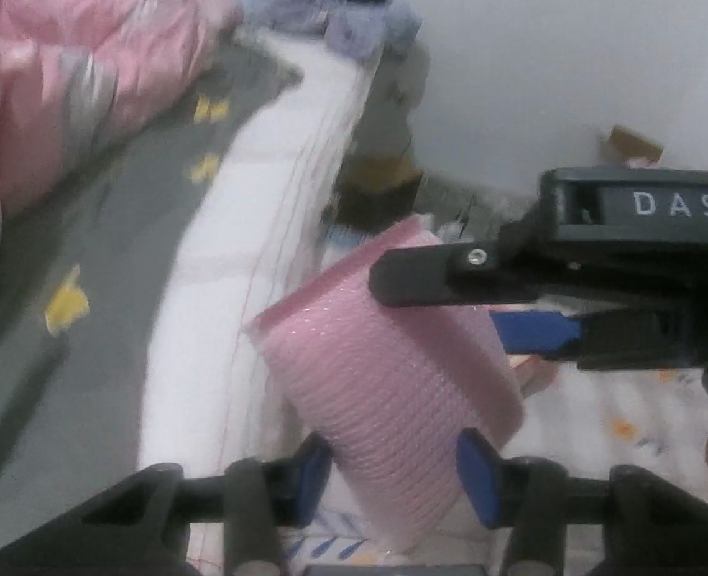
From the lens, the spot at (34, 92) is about 38.9 cm away.
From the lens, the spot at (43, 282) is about 34.5 cm away.
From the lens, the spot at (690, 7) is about 121.3 cm away.
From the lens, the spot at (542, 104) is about 163.2 cm away.
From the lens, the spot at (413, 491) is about 13.9 cm away.
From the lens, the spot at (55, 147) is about 45.5 cm away.
